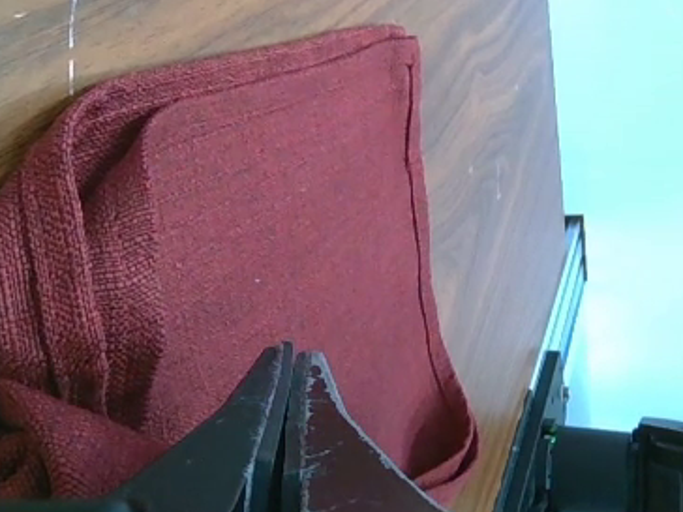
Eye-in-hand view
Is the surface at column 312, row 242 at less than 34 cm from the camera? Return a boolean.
True
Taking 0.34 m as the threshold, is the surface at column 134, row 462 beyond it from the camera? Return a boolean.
False
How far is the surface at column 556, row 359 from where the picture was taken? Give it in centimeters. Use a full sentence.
The depth of the surface at column 556, row 359 is 58.8 cm.
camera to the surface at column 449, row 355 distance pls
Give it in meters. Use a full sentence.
The surface at column 449, row 355 appears at a camera distance of 0.360 m.
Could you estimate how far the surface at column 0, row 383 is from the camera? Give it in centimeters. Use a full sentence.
The camera is separated from the surface at column 0, row 383 by 11.7 cm.
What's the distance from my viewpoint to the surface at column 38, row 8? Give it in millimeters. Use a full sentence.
The distance from the camera to the surface at column 38, row 8 is 129 mm.
